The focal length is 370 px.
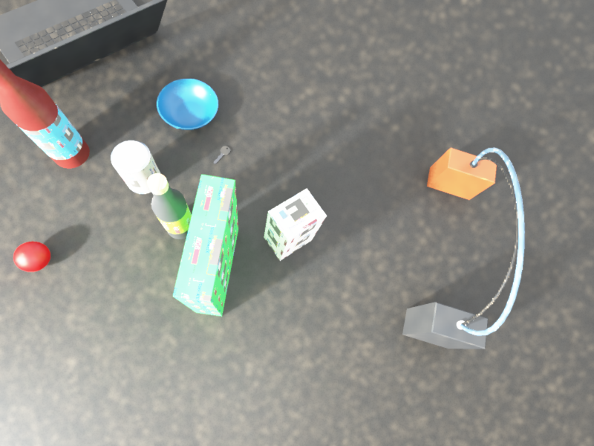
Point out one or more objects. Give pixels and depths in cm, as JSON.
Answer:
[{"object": "bowl", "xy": [187, 104], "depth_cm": 90.4}, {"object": "ball", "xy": [32, 256], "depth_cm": 70.1}, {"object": "laptop", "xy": [66, 21], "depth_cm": 92.2}, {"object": "box", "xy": [209, 247], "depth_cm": 54.1}]

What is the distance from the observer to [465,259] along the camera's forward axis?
0.876 meters

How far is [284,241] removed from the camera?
2.240 feet

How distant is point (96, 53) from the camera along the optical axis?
858 millimetres

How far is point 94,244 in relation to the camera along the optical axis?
30.55 inches

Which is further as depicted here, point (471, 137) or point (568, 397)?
point (471, 137)

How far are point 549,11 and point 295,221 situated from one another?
1165 mm

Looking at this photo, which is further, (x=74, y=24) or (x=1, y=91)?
(x=74, y=24)

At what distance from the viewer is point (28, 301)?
726mm

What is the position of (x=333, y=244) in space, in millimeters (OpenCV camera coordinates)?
(83, 50, 844)

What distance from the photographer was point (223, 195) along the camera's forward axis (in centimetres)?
56.9

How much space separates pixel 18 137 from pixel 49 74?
0.156 metres

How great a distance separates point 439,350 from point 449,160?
1.368 ft

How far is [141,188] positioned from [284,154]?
33.2 centimetres

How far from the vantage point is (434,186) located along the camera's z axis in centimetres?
91.1

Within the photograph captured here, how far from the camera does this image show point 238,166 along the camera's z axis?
2.870 ft

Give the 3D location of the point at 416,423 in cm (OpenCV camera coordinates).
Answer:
(24.1, 40.3, 74.9)

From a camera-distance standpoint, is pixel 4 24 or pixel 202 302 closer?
pixel 202 302
